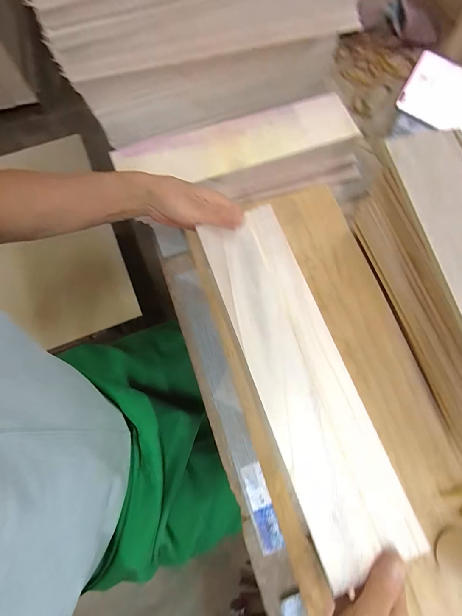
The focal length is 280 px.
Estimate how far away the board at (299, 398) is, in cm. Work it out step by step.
Edges: (200, 228), (363, 578)
Real span ≈ 40.0 cm
Span in pixels = √((363 − 200)² + (578 − 228)²) = 386 px
Depth = focal length × real span ÷ span in pixels = 280 × 40.0 ÷ 386 = 29.0 cm
